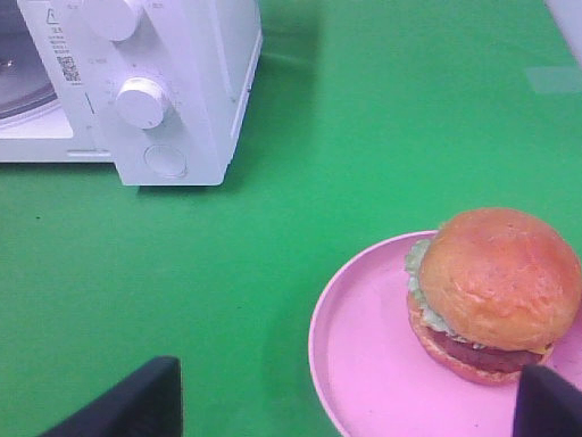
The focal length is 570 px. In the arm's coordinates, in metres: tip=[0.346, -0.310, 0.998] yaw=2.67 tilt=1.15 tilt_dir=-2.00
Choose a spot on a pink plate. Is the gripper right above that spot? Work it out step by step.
Pink plate: pixel (433, 429)
Going straight down, the gripper lands: below the picture
Gap right in the picture ≈ 0.040 m
Gap up in the picture ≈ 0.116 m
Picture right, in the arm's axes = (cos(yaw), sin(yaw)) = (cos(2.67), sin(2.67)) = (-0.891, 0.454)
Picture up, in the arm's axes = (-sin(yaw), cos(yaw)) = (-0.454, -0.891)
Move = gap right × picture right + gap up × picture up = 0.040 × (-0.891, 0.454) + 0.116 × (-0.454, -0.891) = (-0.088, -0.085) m
New position = tip + move = (0.346, -0.310) + (-0.088, -0.085) = (0.258, -0.395) m
Length of the move = √((-0.088)² + (-0.085)²) = 0.122 m
Lined up (within 0.02 m)? 0.122 ≥ 0.02, so no
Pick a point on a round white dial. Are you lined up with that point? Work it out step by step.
Round white dial: pixel (142, 105)
Going straight down, the gripper lands: below the picture
Gap right in the picture ≈ -0.166 m
Gap up in the picture ≈ 0.328 m
Picture right, in the arm's axes = (cos(yaw), sin(yaw)) = (cos(2.67), sin(2.67)) = (-0.891, 0.454)
Picture up, in the arm's axes = (-sin(yaw), cos(yaw)) = (-0.454, -0.891)
Move = gap right × picture right + gap up × picture up = -0.166 × (-0.891, 0.454) + 0.328 × (-0.454, -0.891) = (-0.001, -0.368) m
New position = tip + move = (0.346, -0.310) + (-0.001, -0.368) = (0.345, -0.678) m
Length of the move = √((-0.001)² + (-0.368)²) = 0.368 m
Lined up (within 0.02 m)? 0.368 ≥ 0.02, so no
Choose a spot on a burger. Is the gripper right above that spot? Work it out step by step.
Burger: pixel (496, 293)
Going straight down, the gripper lands: below the picture
Gap right in the picture ≈ 0.076 m
Gap up in the picture ≈ 0.153 m
Picture right, in the arm's axes = (cos(yaw), sin(yaw)) = (cos(2.67), sin(2.67)) = (-0.891, 0.454)
Picture up, in the arm's axes = (-sin(yaw), cos(yaw)) = (-0.454, -0.891)
Move = gap right × picture right + gap up × picture up = 0.076 × (-0.891, 0.454) + 0.153 × (-0.454, -0.891) = (-0.137, -0.102) m
New position = tip + move = (0.346, -0.310) + (-0.137, -0.102) = (0.209, -0.412) m
Length of the move = √((-0.137)² + (-0.102)²) = 0.171 m
Lined up (within 0.02 m)? 0.171 ≥ 0.02, so no
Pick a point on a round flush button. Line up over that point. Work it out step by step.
Round flush button: pixel (165, 159)
Going straight down, the gripper lands: below the picture
Gap right in the picture ≈ -0.171 m
Gap up in the picture ≈ 0.345 m
Picture right, in the arm's axes = (cos(yaw), sin(yaw)) = (cos(2.67), sin(2.67)) = (-0.891, 0.454)
Picture up, in the arm's axes = (-sin(yaw), cos(yaw)) = (-0.454, -0.891)
Move = gap right × picture right + gap up × picture up = -0.171 × (-0.891, 0.454) + 0.345 × (-0.454, -0.891) = (-0.004, -0.385) m
New position = tip + move = (0.346, -0.310) + (-0.004, -0.385) = (0.342, -0.695) m
Length of the move = √((-0.004)² + (-0.385)²) = 0.385 m
Already lined up (within 0.02 m)? 0.385 ≥ 0.02, so no
